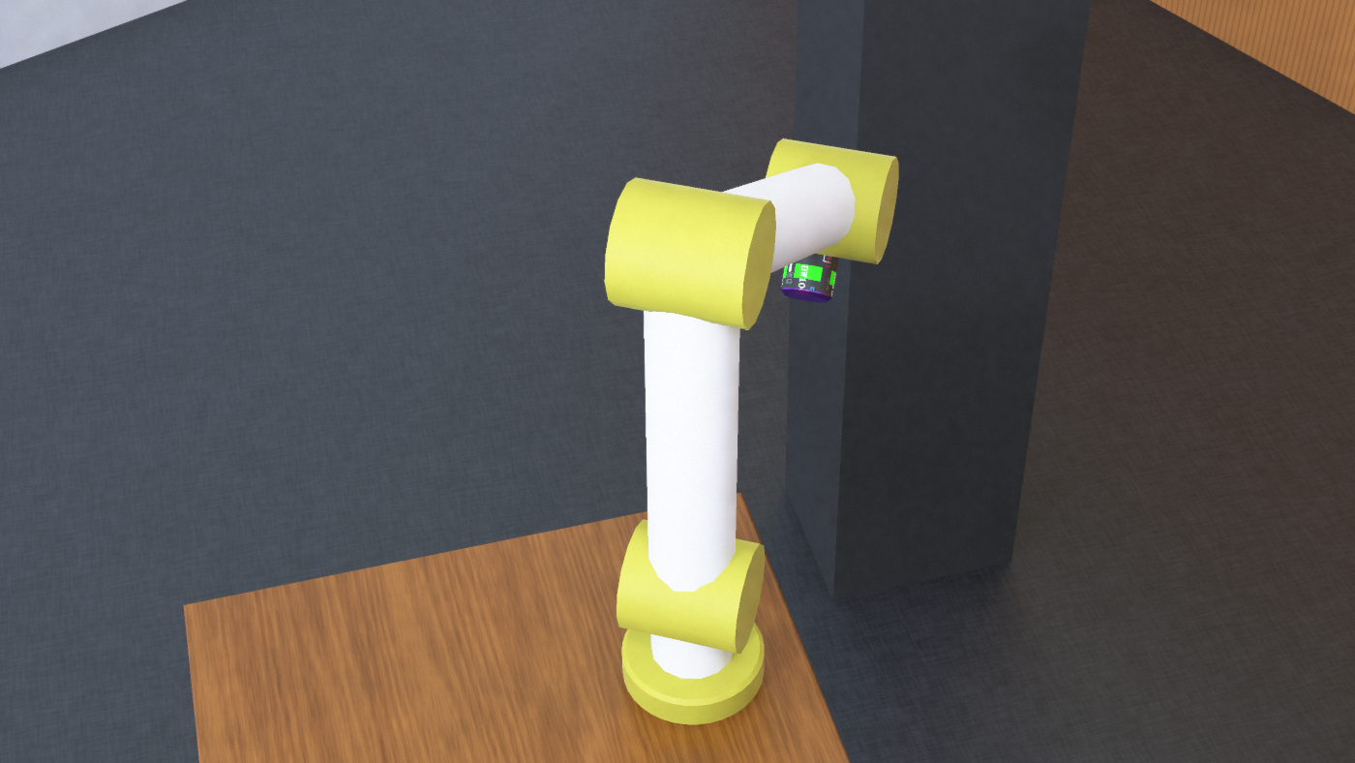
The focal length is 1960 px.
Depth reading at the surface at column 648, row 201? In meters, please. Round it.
1.5 m.
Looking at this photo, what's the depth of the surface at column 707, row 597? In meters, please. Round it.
1.7 m.
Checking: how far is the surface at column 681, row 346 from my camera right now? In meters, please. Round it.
1.5 m.
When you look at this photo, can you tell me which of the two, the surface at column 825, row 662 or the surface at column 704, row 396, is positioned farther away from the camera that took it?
The surface at column 825, row 662.
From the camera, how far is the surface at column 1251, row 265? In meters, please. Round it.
3.7 m.
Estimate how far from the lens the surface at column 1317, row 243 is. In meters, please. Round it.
3.7 m.
